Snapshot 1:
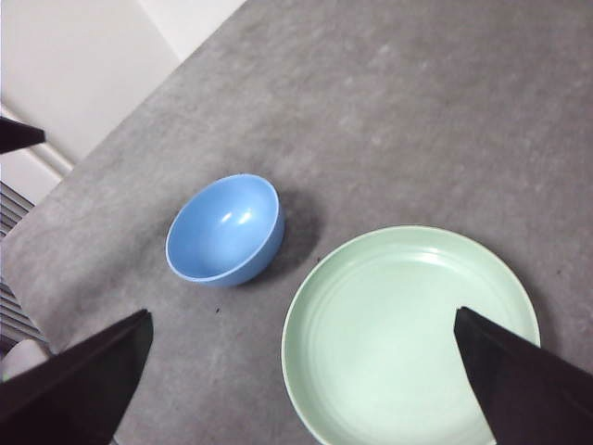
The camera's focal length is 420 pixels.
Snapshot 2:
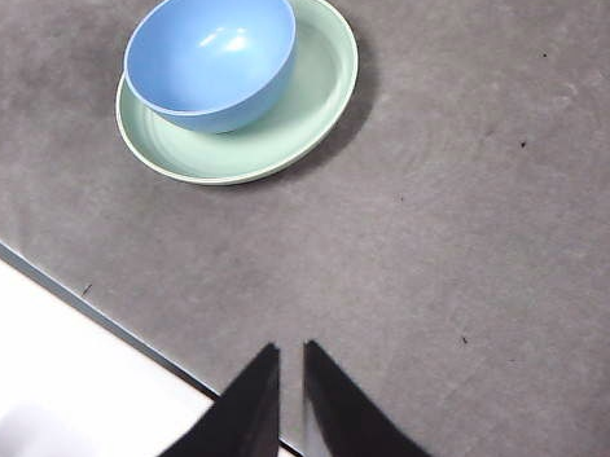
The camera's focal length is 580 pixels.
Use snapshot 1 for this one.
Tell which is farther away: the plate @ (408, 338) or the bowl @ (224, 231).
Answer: It's the bowl.
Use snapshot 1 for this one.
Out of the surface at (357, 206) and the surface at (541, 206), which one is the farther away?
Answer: The surface at (357, 206) is further away.
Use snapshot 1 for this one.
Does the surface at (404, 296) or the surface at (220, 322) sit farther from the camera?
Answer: It would be the surface at (220, 322).
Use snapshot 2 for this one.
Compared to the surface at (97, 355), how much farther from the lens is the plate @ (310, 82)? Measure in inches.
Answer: 2.4 inches behind.
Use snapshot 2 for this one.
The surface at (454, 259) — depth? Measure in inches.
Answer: The surface at (454, 259) sits about 15.2 inches away.
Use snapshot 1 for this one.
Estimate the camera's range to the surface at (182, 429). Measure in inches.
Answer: 15.1 inches from the camera.
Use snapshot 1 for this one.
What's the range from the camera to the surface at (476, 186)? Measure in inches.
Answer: Somewhere near 16.2 inches.
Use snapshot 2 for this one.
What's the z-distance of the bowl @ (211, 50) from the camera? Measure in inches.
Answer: 19.5 inches or so.
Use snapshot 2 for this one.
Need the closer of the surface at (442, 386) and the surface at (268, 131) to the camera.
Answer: The surface at (442, 386) is in front.
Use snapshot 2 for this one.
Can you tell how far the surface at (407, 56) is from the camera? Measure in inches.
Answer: Depth: 18.5 inches.
